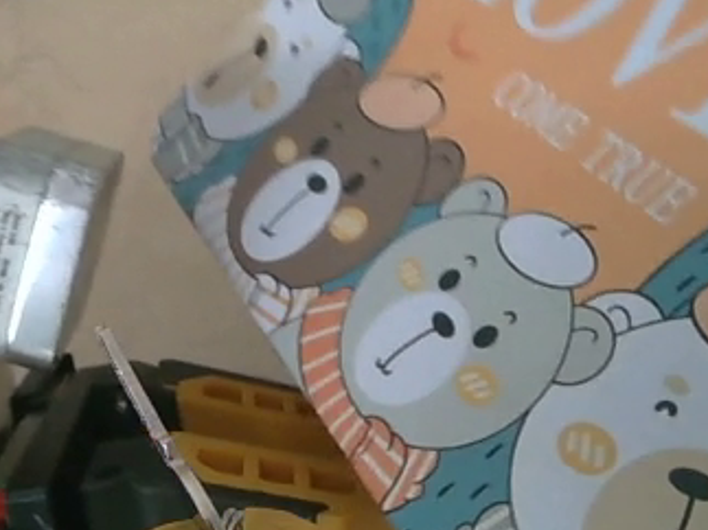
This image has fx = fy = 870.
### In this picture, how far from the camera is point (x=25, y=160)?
6.0 inches.

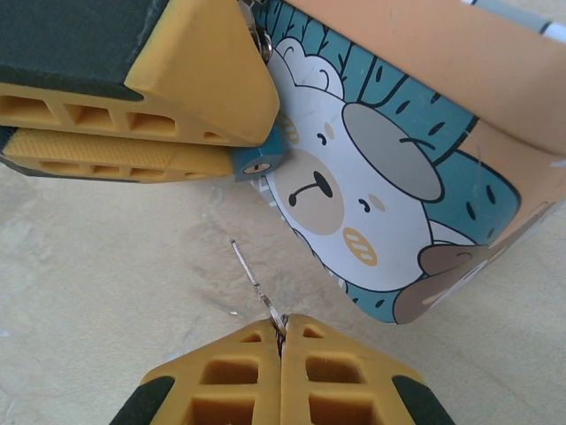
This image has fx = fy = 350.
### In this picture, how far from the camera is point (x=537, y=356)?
5.5 inches.

